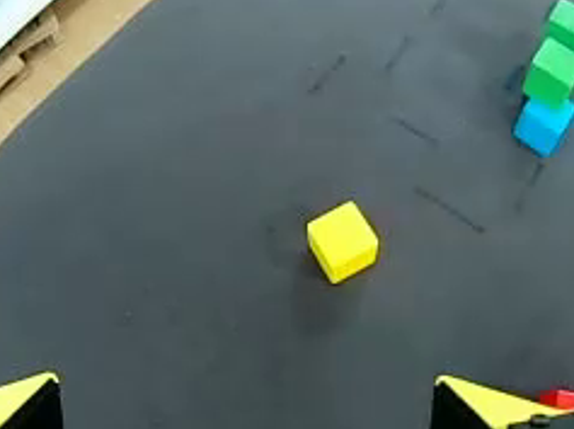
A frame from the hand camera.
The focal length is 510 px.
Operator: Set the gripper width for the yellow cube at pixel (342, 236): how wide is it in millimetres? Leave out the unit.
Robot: 36
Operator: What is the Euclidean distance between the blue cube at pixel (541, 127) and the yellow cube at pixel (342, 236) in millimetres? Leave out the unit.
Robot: 152
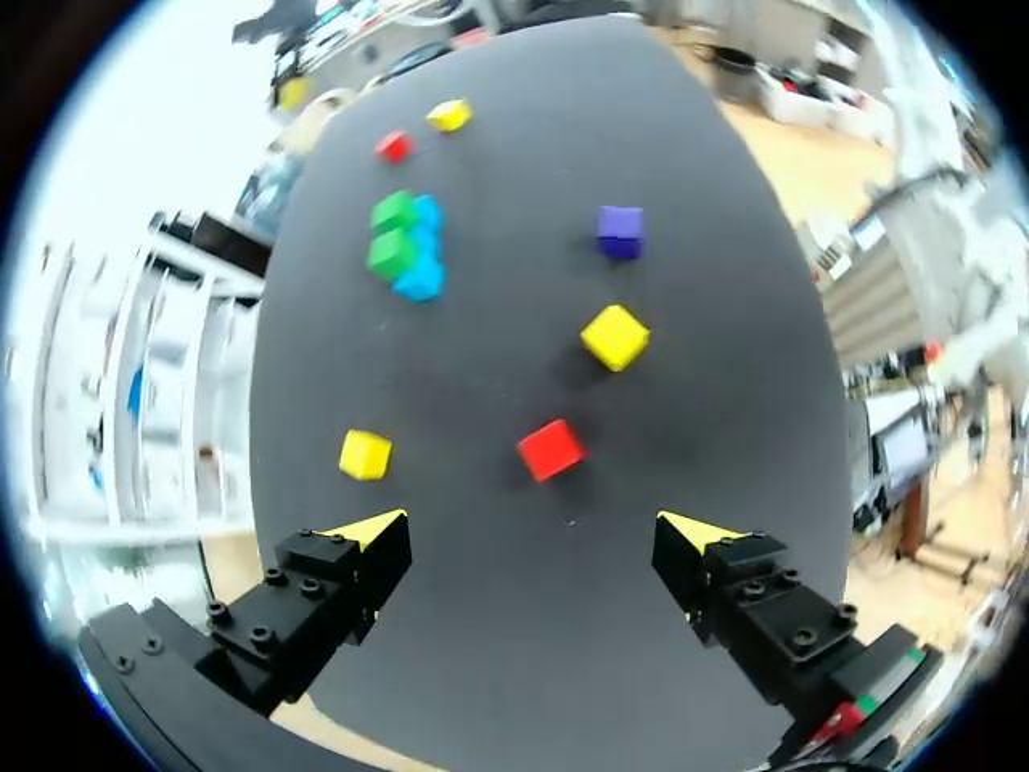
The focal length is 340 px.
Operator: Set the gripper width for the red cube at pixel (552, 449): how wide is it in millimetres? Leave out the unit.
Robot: 35
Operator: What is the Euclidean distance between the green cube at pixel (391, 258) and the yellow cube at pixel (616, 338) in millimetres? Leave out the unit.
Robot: 186
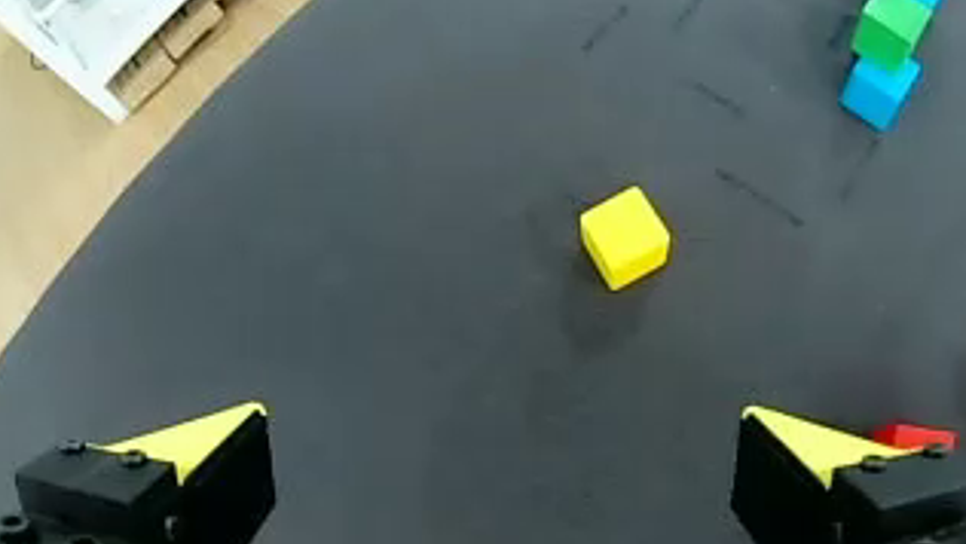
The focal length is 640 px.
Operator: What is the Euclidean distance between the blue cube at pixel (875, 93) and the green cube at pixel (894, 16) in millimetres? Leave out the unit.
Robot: 41
